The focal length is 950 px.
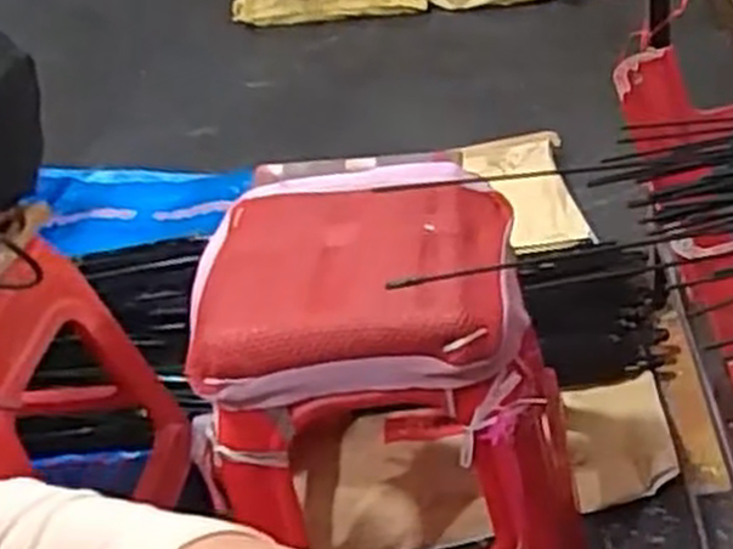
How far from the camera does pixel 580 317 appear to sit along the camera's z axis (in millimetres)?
1382

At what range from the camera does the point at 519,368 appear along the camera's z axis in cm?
93.9

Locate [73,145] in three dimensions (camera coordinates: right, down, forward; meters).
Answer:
(-0.602, -0.288, 2.338)

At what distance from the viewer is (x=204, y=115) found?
7.289ft

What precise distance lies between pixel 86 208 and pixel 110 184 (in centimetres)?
6.4

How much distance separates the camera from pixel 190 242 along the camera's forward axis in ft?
5.618

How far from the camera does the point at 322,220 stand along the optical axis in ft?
3.409

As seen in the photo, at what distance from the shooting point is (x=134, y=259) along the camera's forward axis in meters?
1.705

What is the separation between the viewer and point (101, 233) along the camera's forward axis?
1.870m

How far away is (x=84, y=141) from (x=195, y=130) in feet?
0.875

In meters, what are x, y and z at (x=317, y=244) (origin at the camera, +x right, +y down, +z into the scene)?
(-0.041, -0.031, 1.014)

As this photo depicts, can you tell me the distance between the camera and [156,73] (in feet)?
7.730

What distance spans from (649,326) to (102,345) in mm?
724

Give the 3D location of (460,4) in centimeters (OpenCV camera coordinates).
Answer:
(23.4, -66.7, 234.7)

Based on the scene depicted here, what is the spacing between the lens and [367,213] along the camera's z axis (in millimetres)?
1024

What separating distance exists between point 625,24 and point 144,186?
3.418 feet
